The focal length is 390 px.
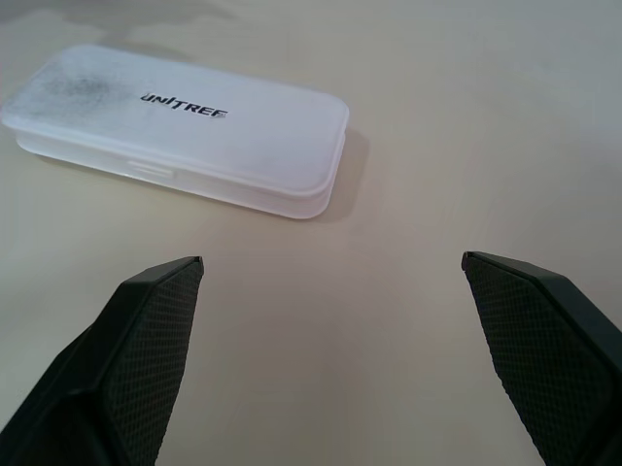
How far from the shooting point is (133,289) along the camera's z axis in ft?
0.234

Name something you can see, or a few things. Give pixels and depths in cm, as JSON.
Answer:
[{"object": "box", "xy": [186, 121], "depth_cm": 19.5}]

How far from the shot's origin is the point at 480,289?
0.305 ft

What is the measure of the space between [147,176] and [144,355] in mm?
148

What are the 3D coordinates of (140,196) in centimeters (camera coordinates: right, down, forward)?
(-8.8, -1.9, 20.2)

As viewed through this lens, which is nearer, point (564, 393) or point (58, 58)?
point (564, 393)

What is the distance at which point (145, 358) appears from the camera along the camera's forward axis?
6.6cm

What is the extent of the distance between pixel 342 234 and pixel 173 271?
0.413 ft

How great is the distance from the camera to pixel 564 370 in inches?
2.48

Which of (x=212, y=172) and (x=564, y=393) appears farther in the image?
(x=212, y=172)

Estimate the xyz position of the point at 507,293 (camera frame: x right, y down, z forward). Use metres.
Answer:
(0.043, 0.013, 0.080)

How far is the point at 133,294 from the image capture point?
0.229 ft

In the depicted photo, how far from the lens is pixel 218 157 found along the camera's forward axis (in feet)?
0.603

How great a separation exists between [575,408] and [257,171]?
15.0cm

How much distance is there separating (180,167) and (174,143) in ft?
0.044

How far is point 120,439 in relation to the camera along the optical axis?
5.8 centimetres

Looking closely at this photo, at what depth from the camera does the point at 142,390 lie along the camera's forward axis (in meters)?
0.064
